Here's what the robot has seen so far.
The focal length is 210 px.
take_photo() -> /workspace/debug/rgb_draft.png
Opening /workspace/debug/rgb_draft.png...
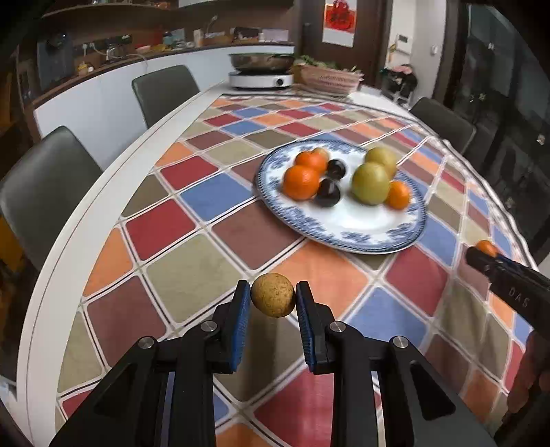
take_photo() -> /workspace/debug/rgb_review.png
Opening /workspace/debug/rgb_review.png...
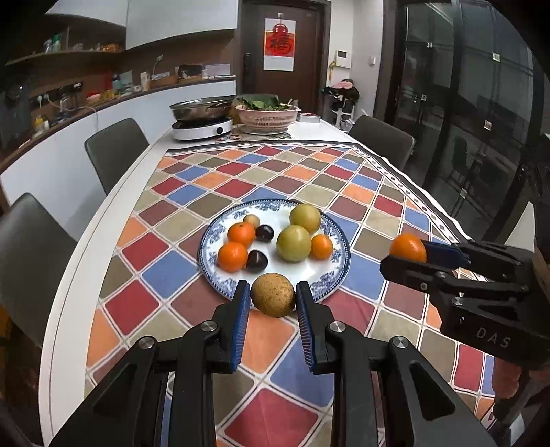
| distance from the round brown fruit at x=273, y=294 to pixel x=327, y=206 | 319 mm. |
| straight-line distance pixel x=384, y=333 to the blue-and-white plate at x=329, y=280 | 100 mm. |
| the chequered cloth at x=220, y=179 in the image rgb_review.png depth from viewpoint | 470 mm. |
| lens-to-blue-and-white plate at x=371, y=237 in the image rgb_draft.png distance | 186 mm. |
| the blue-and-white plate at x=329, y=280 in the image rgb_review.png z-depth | 257 mm. |
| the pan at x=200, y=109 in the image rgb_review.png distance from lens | 623 mm. |
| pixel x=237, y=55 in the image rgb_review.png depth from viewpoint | 1491 mm. |
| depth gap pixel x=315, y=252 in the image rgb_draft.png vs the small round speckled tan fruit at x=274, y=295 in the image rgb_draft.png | 74 mm. |
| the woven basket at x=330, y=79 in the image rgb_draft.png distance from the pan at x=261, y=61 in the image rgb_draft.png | 240 mm. |
